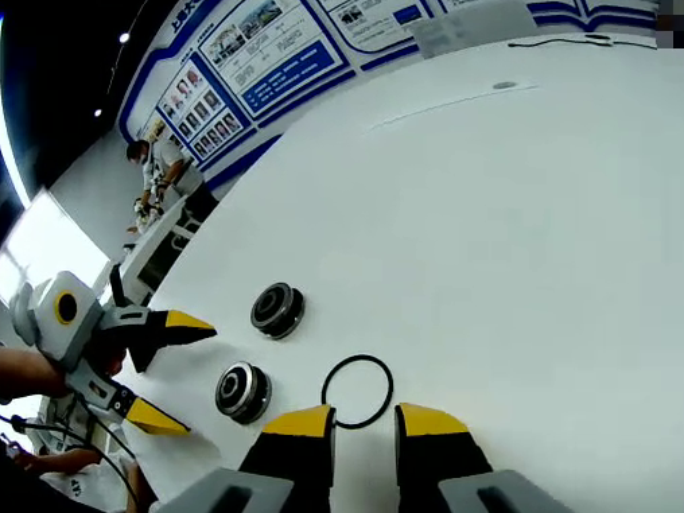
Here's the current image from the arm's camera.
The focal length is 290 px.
How far is the spot at column 304, row 41 to the spot at column 397, row 418, in meters?
2.475 m
Please report the distance between the lens and the spot at column 397, row 418. [meters]
0.096 m
Please report the distance between the lens and the spot at column 304, row 41. [meters]
1.782 m
Depth estimate for the spot at column 238, row 197, please. [meters]
0.615 m
how far apart the spot at column 291, row 229 and the spot at column 213, row 286
[meters]
0.135 m
